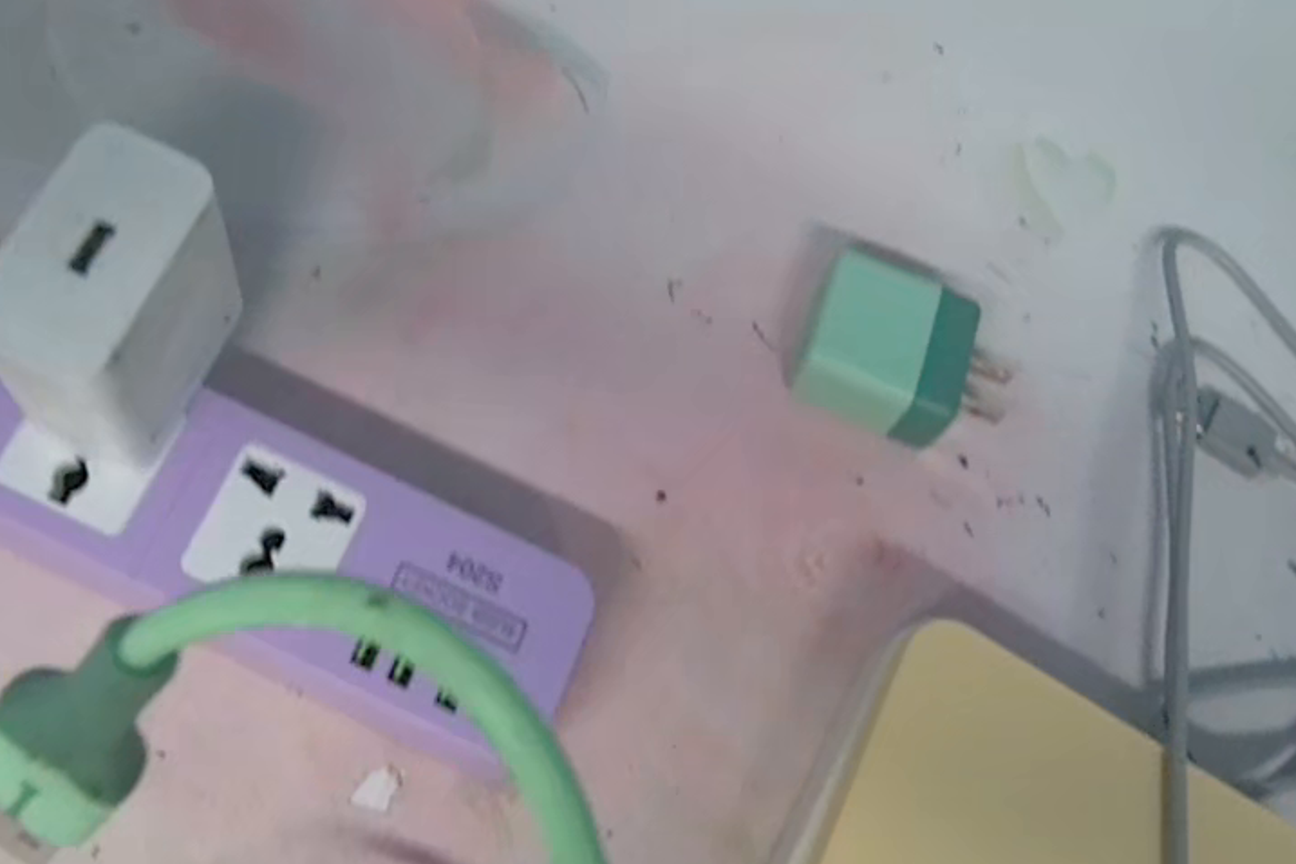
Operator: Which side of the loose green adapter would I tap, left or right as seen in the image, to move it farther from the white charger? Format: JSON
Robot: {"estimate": "left"}
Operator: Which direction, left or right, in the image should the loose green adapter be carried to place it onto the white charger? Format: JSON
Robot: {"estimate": "left"}
